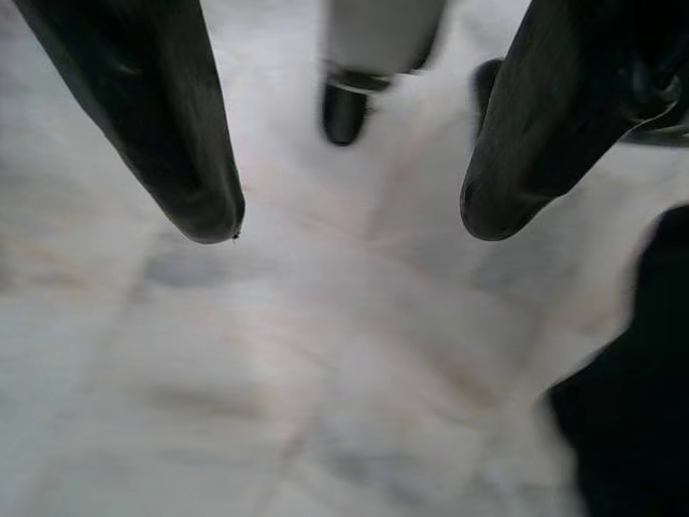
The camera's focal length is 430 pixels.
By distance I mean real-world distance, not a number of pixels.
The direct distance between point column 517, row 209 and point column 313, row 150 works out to 536 millimeters.
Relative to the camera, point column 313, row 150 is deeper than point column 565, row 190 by 521 millimeters.
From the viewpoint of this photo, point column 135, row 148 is 65 millimeters away.
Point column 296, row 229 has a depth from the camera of 607 millimeters.
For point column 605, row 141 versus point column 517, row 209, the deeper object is point column 517, row 209.
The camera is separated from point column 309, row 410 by 639 millimeters.
